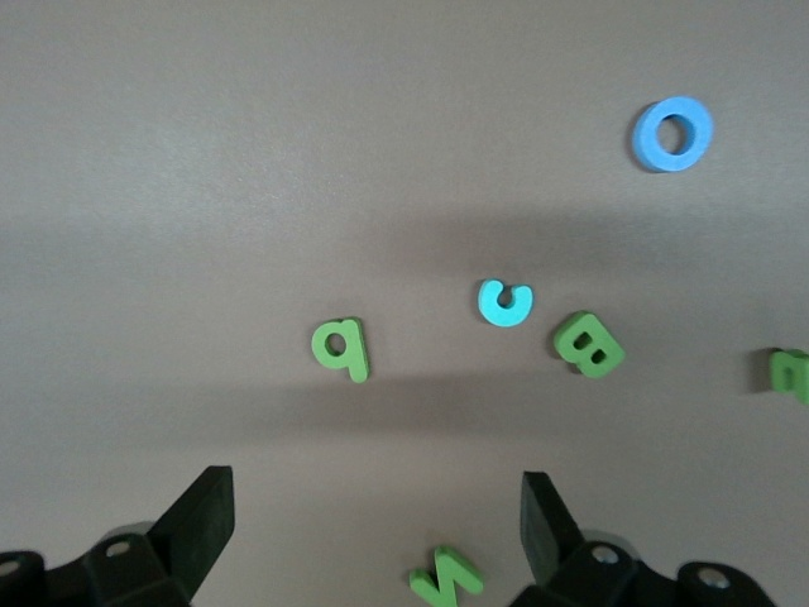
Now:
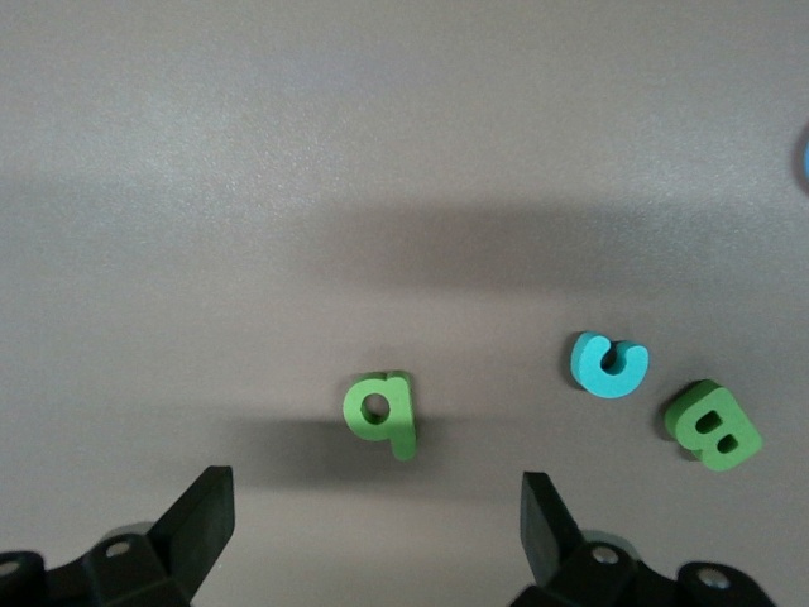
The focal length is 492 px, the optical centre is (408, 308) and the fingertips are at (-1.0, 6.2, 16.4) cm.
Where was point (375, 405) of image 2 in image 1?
[335, 342]
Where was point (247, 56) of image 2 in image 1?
[226, 94]
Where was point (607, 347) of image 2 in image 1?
[501, 288]
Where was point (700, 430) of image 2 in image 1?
[577, 347]
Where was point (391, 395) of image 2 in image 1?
[346, 333]
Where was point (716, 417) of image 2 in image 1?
[587, 337]
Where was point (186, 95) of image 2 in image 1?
[184, 125]
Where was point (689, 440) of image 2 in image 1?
[569, 355]
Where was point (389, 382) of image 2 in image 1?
[344, 324]
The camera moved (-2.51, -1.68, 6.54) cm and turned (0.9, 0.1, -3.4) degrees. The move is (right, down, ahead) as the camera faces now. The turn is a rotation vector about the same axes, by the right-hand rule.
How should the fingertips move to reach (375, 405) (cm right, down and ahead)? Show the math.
In image 1: (335, 342)
Lens distortion: small
Without the rotation = (335, 342) rotated by (-0.9, -0.1, 3.4) degrees = (332, 345)
Shift in y = 345 - 405 = -60 px
Pixels from centre = 345 - 308 = 37 px
Depth = (focal length × move down - pixels from centre × move ahead) / shift = (492 × (-1.68) - 37 × 6.54) / (-60) = (-826.56 - 241.98) / (-60) = -1068.54 / (-60) = 17.8 cm
Right of the camera = (x - centre x) × depth / focal length = (375 - 408) × 17.8 / 492 = -1.2 cm
Down from the camera = (y - centre y) × depth / focal length = (405 - 308) × 17.8 / 492 = 3.5 cm
From the fingertips = (right, down, depth) - fingertips = (-1.2, 3.5, 17.8) - (-1.0, 6.2, 16.4) = (-0.2, -2.7, 1.4) cm
Between the fingers? no
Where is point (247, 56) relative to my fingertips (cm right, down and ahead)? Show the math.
In image 1: (226, 94)
Lens distortion: small
Without the rotation = (226, 94) rotated by (-0.9, -0.1, 3.4) degrees = (239, 93)
Shift in y = 93 - 56 = 37 px
Pixels from centre = 93 - 308 = -215 px
Depth = (focal length × move down - pixels from centre × move ahead) / shift = (492 × (-1.68) - (-215) × 6.54) / 37 = (-826.56 - (-1406.1)) / 37 = 579.54 / 37 = 15.7 cm
Right of the camera = (x - centre x) × depth / focal length = (247 - 408) × 15.7 / 492 = -5.1 cm
Down from the camera = (y - centre y) × depth / focal length = (56 - 308) × 15.7 / 492 = -8.0 cm
From the fingertips = (right, down, depth) - fingertips = (-5.1, -8.0, 15.7) - (-1.0, 6.2, 16.4) = (-4.1, -14.2, -0.7) cm
Between the fingers? no
